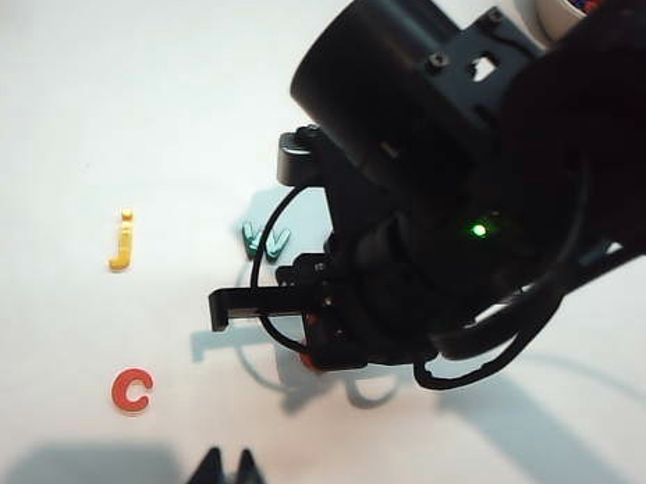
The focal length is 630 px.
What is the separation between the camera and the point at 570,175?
0.157m

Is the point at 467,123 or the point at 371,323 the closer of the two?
the point at 467,123

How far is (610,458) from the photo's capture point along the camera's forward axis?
406 mm

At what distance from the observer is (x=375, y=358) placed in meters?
0.308

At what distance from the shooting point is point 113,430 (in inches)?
14.10

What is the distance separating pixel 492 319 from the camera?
0.667 ft

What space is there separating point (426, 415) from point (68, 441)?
0.210 metres

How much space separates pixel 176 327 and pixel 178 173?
0.364 feet

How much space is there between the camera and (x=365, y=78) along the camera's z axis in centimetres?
19.8

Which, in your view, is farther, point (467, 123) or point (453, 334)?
point (453, 334)

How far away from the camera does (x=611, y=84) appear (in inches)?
5.51

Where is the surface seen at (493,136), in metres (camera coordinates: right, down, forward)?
(0.048, -0.030, 0.181)

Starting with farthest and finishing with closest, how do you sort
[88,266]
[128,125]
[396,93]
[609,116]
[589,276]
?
[128,125]
[88,266]
[396,93]
[589,276]
[609,116]

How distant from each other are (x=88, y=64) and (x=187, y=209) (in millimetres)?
141

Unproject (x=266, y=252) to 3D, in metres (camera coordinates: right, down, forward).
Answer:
(-0.037, 0.007, 0.415)

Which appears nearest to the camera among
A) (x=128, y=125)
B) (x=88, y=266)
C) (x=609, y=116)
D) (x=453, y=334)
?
(x=609, y=116)

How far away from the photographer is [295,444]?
0.374m

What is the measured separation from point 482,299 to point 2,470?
27.4 centimetres

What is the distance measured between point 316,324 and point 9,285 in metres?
0.207

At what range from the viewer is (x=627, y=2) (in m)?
0.150

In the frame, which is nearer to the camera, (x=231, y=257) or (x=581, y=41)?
(x=581, y=41)

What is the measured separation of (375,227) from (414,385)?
16.0 cm

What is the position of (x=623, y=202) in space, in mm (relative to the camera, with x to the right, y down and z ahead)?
(68, -9, 148)
